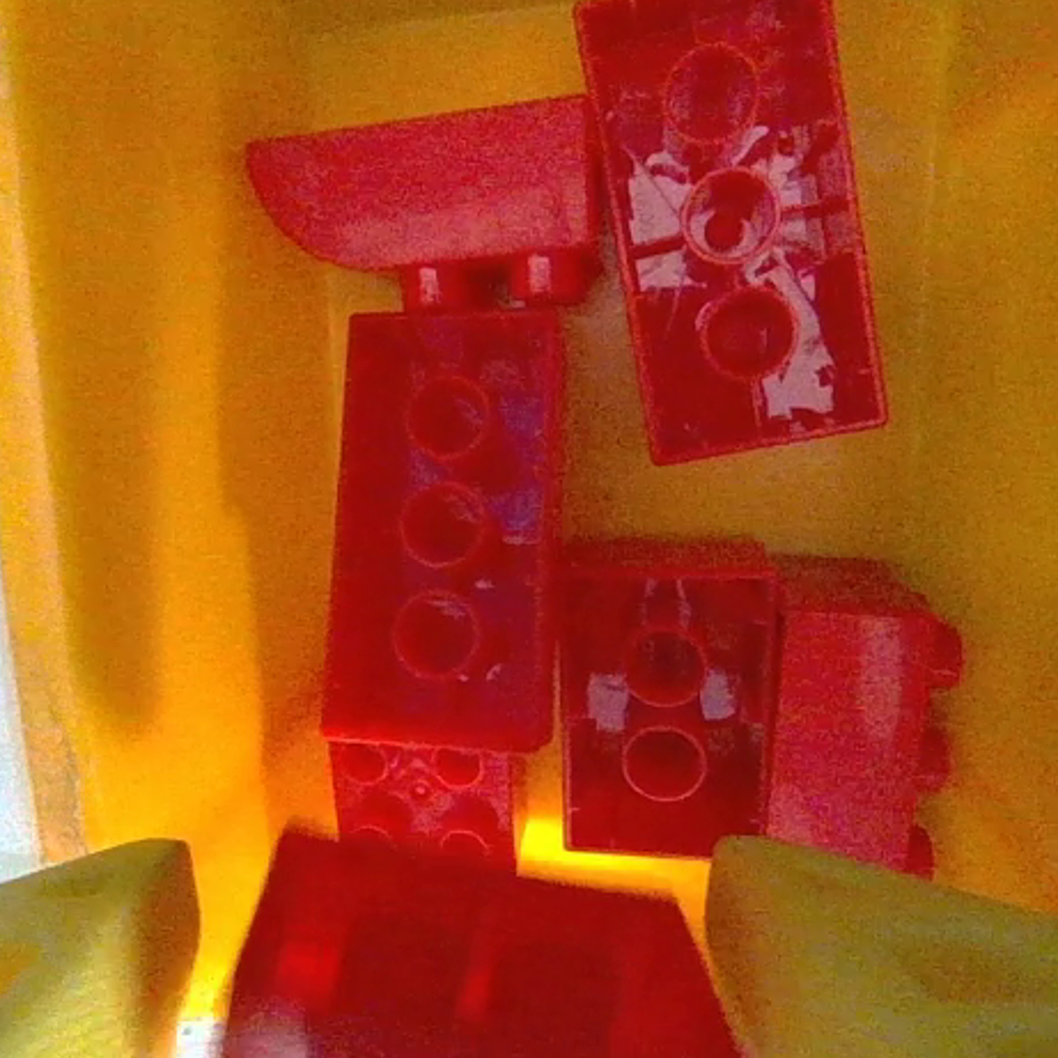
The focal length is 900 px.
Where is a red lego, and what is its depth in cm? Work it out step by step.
Position in the image: (717, 86)
Edges: (616, 231), (854, 190)
Size in the image = √((854 - 616)² + (231 - 190)²) = 242 px
Real size ≈ 2.8 cm
Depth = focal length × real size / size in the image = 900 × 2.8 / 242 = 10.4 cm
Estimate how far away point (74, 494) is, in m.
0.095
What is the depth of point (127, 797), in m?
0.105
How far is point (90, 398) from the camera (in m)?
0.097
